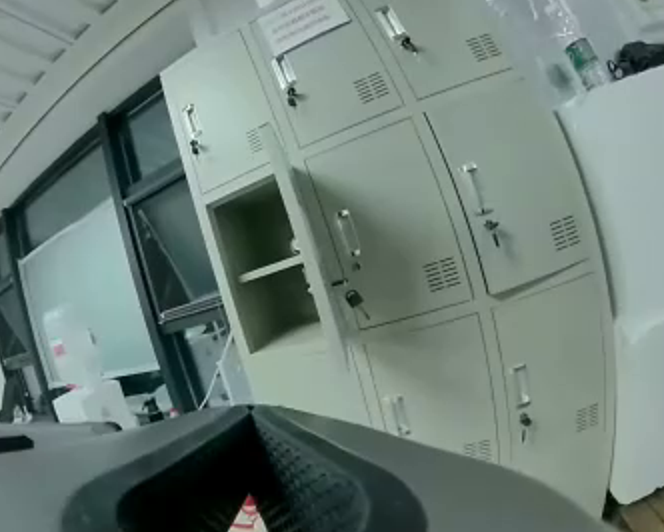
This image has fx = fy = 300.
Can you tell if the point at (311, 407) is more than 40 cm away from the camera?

Yes

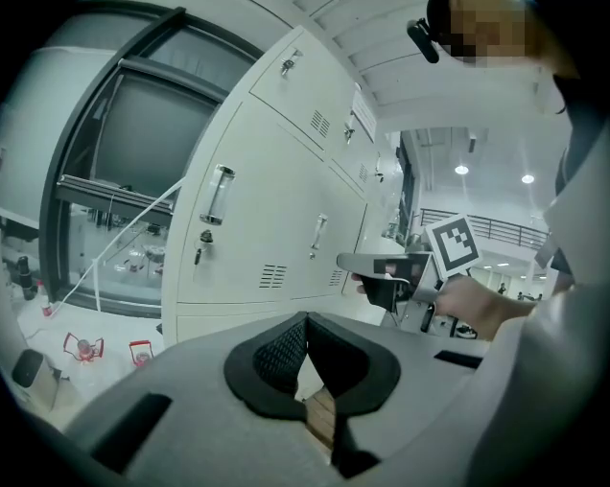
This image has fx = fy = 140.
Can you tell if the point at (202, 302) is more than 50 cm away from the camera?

No

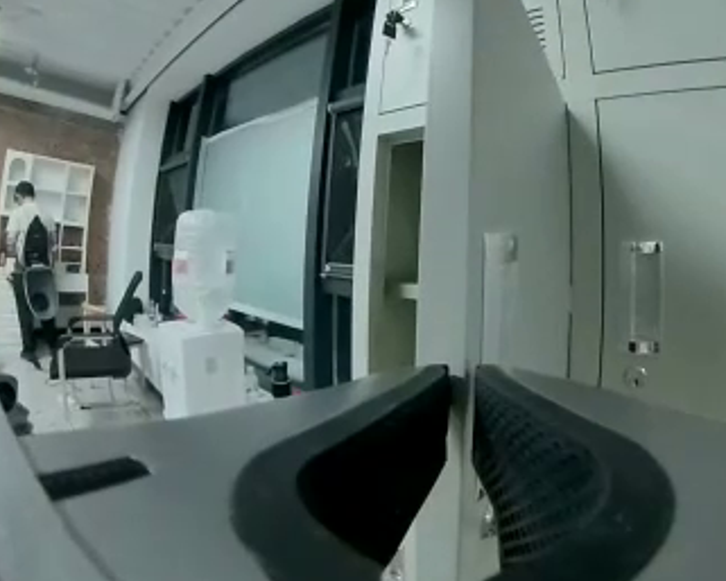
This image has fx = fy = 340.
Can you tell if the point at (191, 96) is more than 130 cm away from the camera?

Yes

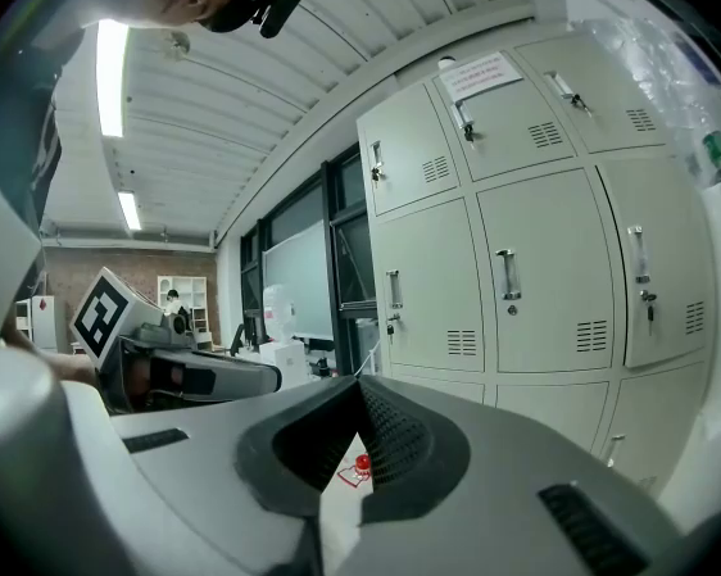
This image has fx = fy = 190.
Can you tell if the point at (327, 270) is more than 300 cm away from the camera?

No

